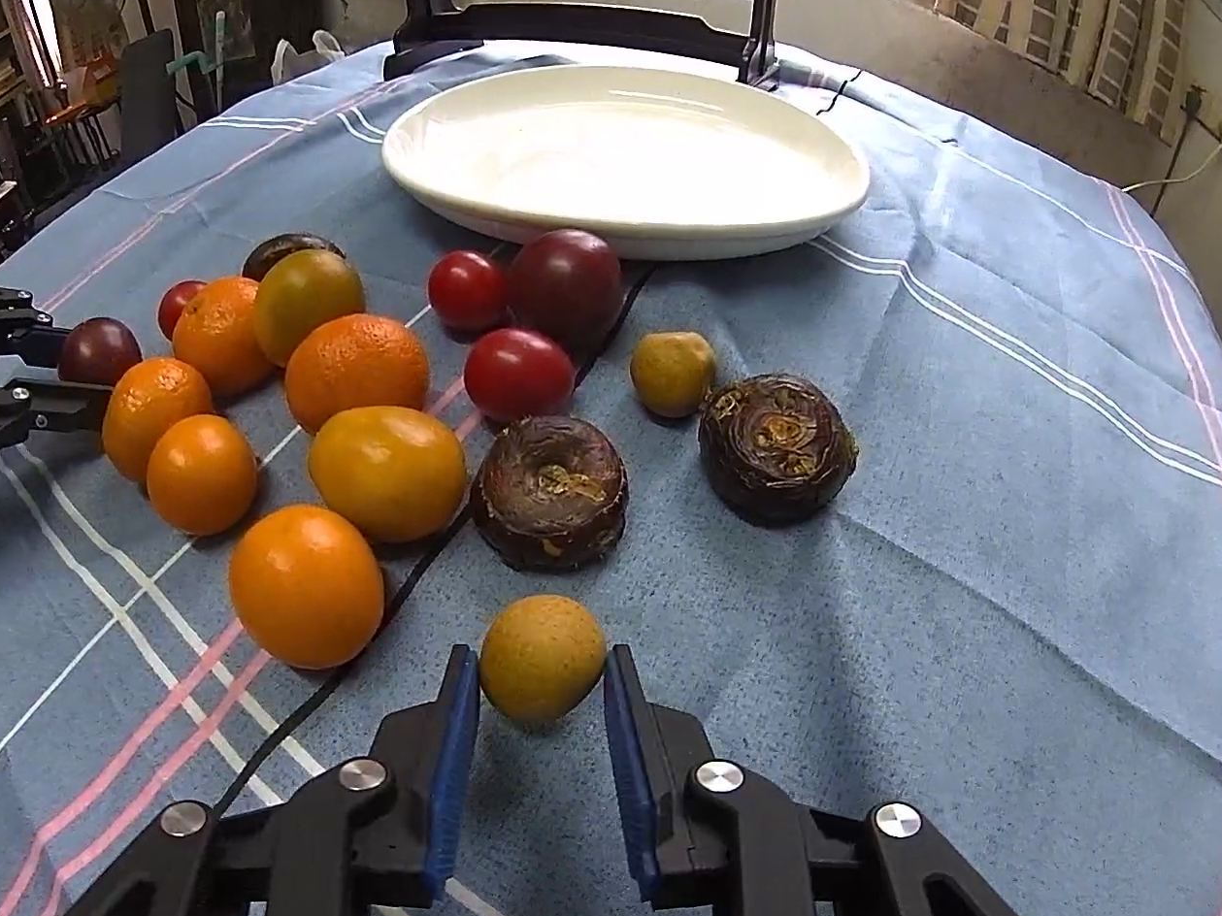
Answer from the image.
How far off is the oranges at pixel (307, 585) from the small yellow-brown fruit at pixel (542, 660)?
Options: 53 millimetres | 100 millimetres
53 millimetres
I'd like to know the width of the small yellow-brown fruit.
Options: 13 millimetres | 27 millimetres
27 millimetres
